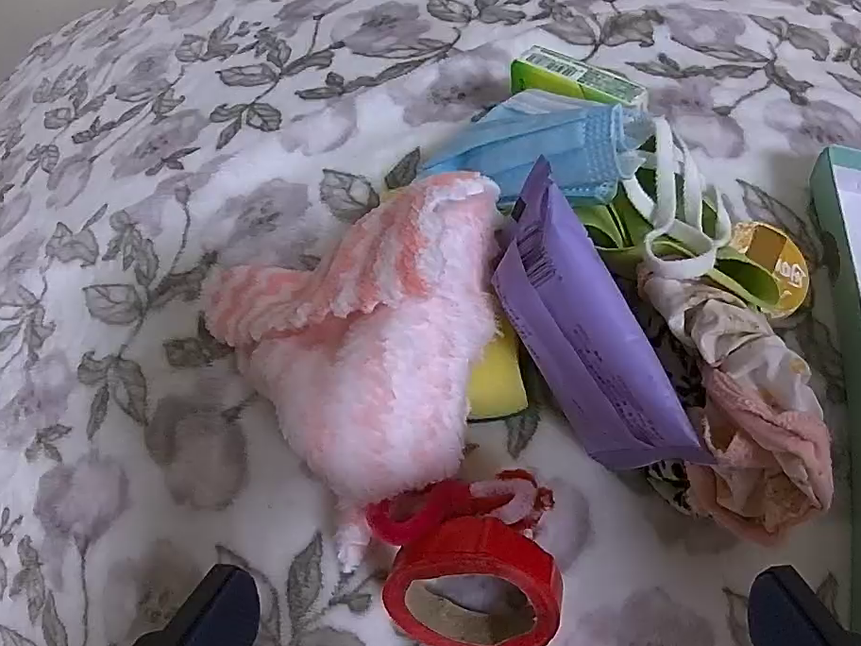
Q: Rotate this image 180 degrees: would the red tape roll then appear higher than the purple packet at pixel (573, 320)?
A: yes
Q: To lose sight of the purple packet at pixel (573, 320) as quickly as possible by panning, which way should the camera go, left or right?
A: left
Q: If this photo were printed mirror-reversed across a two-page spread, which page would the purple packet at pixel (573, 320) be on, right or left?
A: left
